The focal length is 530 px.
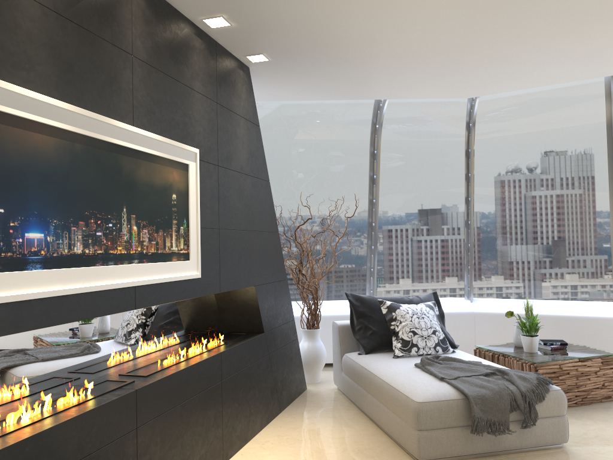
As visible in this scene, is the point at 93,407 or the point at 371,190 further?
the point at 371,190

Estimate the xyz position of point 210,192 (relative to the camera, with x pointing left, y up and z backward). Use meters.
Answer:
(0.64, 0.25, -3.52)

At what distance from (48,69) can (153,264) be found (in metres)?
1.09

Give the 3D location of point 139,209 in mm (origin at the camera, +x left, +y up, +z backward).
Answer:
(862, 104, -2745)

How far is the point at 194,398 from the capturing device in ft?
10.6

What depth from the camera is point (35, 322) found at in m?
2.07

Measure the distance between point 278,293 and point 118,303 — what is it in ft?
7.39

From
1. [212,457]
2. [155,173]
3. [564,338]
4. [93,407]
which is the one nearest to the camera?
[93,407]

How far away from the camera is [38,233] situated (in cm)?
209

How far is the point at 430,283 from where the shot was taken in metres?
6.93

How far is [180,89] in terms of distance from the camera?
3.19 m

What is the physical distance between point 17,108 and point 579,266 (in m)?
6.12

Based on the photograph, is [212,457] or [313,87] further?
[313,87]

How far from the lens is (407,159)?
649 cm

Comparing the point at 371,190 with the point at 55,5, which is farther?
the point at 371,190

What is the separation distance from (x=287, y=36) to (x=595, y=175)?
413 centimetres

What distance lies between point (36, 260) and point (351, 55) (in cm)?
280

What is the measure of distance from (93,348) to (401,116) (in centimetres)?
451

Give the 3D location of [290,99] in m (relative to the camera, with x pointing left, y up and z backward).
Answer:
(0.16, 1.27, -5.17)

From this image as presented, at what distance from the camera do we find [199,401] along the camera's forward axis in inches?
130

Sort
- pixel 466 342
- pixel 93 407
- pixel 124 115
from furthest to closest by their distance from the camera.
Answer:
pixel 466 342 > pixel 124 115 > pixel 93 407

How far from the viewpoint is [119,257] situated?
2.57 m

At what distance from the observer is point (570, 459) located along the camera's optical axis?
3559 millimetres
